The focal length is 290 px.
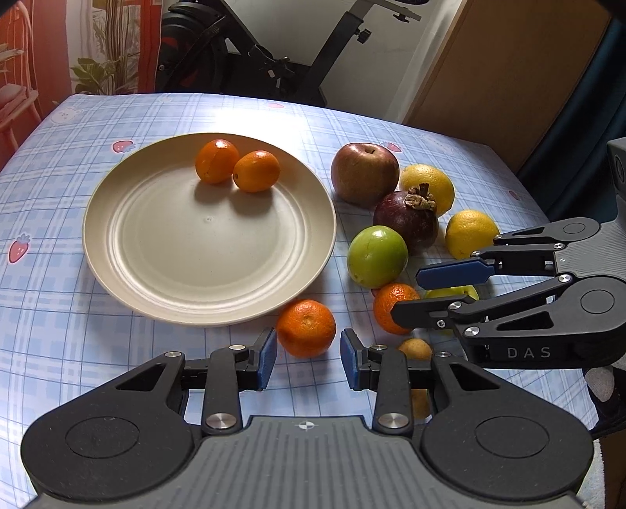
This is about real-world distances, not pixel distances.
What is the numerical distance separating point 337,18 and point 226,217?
111.8 centimetres

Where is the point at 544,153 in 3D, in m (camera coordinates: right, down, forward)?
(0.560, -0.258, 0.489)

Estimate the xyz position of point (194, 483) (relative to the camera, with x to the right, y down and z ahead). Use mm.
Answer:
(-21, 41, 39)

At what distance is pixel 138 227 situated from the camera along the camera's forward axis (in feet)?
0.628

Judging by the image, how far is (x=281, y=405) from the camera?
0.159 m

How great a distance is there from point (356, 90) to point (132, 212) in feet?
3.811

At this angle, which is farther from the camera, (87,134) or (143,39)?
(143,39)

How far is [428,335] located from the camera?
0.212 meters

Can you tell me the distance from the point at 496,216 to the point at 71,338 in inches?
19.62

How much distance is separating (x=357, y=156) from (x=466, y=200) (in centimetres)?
21.1

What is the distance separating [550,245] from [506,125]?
56.9 cm

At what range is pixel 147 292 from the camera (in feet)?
0.534

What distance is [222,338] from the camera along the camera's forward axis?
174mm

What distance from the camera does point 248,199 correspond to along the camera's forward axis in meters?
0.240

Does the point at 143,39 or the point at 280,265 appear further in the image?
the point at 143,39

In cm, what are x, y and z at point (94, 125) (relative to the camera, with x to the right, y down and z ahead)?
(-26.9, -17.1, 26.3)

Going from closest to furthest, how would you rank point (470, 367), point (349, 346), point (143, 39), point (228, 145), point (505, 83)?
point (470, 367), point (349, 346), point (228, 145), point (505, 83), point (143, 39)

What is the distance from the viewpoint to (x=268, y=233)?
22.5cm

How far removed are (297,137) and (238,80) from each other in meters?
0.797

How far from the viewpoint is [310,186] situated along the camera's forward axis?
0.801ft

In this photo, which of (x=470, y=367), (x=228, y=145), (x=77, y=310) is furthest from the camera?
(x=228, y=145)

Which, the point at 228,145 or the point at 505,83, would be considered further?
the point at 505,83

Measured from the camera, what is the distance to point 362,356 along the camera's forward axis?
0.107 meters
